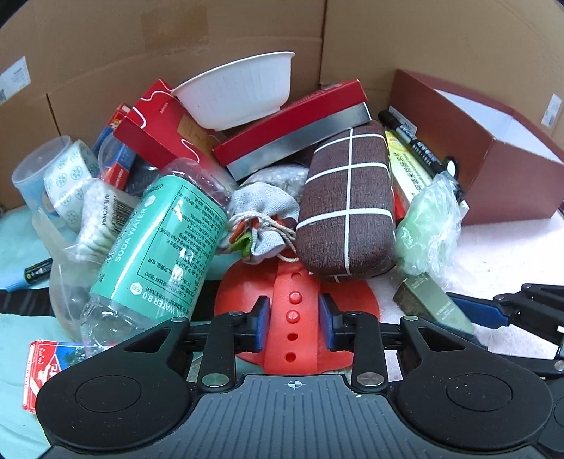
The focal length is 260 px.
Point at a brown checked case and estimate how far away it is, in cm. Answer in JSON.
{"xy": [347, 205], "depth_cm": 15.2}
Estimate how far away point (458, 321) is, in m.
0.144
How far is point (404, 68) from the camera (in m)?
0.272
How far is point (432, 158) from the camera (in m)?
0.219
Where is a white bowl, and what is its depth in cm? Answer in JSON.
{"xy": [239, 95], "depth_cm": 18.0}
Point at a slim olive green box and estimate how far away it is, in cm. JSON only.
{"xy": [433, 304], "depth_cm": 15.5}
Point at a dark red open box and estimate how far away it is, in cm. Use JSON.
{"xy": [500, 159], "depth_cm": 17.0}
